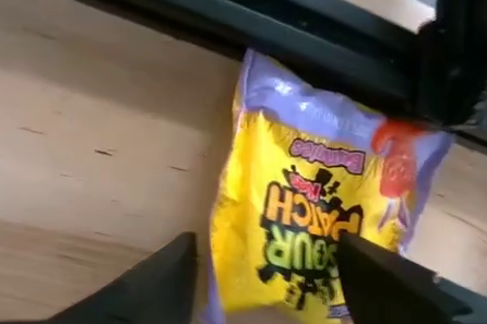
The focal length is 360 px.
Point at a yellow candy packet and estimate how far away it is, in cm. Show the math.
Pixel: (308, 210)
Edges: (261, 306), (348, 99)
Apparent size = √((348 − 261)² + (306 − 99)²) = 225 px
Actual size ≈ 6.5 cm
Depth = focal length × actual size ÷ apparent size = 360 × 6.5 ÷ 225 = 10.4 cm
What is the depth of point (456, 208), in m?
0.133
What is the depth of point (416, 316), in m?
0.066
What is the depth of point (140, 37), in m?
0.103
